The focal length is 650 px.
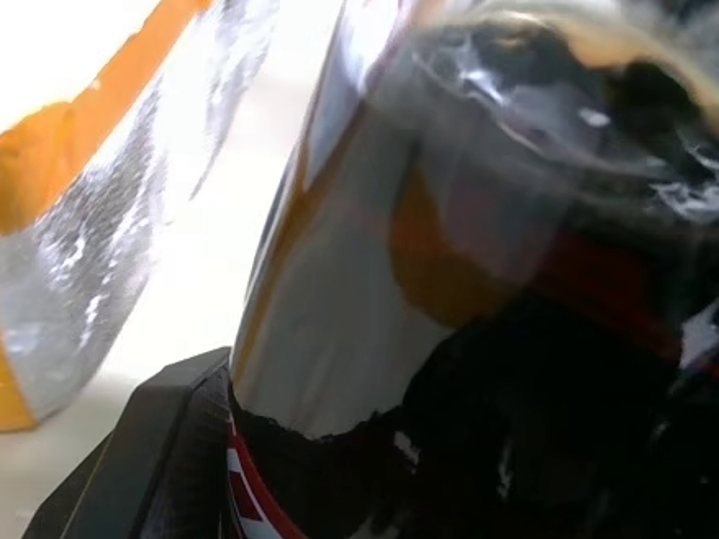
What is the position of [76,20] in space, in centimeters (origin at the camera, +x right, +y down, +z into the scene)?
(-5.2, -4.6, 12.1)

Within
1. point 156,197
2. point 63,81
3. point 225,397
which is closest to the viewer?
point 225,397

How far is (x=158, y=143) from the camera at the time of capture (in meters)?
0.162

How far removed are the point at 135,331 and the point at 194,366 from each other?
105 millimetres

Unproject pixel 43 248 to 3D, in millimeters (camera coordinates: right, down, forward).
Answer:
(-53, -4, 109)

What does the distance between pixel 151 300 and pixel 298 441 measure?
145 mm

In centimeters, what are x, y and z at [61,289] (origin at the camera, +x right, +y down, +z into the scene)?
(-5.8, 0.4, 12.5)

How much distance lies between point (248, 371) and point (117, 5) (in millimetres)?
94

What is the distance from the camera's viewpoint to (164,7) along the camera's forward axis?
0.135 m

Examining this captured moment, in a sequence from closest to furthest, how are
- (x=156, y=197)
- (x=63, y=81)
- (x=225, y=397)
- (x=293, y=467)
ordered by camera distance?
1. (x=293, y=467)
2. (x=225, y=397)
3. (x=63, y=81)
4. (x=156, y=197)

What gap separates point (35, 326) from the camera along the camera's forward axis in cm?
12.6

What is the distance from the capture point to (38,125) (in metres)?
0.096

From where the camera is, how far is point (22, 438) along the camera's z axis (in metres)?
0.155

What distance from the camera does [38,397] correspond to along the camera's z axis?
146 mm

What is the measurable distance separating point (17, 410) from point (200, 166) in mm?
108

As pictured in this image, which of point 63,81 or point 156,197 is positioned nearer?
point 63,81

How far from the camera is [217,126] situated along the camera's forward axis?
23.2 centimetres

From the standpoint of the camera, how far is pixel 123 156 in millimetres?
136

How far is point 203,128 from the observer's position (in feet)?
0.694

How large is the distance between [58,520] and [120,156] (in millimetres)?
90

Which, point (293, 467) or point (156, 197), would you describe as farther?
point (156, 197)

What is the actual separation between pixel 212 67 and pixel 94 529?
0.166 metres

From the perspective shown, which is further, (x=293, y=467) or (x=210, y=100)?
(x=210, y=100)
